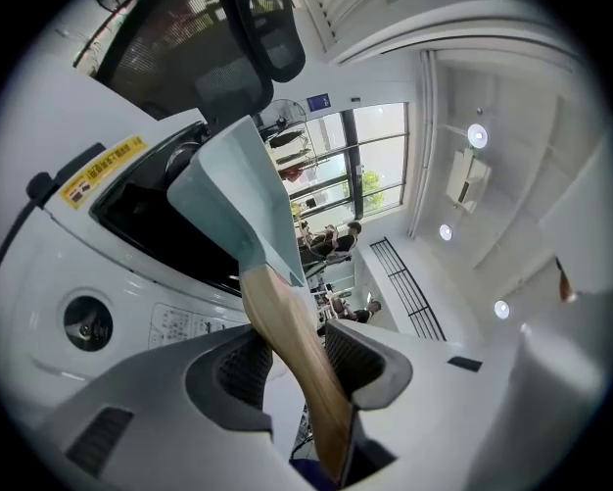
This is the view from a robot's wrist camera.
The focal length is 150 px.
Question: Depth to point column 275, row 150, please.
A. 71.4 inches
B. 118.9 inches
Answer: B

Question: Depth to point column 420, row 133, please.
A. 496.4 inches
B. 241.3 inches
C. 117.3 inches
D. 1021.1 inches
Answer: C

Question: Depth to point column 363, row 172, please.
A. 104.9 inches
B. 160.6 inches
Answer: B

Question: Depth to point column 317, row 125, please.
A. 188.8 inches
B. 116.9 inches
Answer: B

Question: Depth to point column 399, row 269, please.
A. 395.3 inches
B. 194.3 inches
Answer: B

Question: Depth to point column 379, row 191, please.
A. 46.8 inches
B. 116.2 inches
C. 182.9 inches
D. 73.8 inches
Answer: C

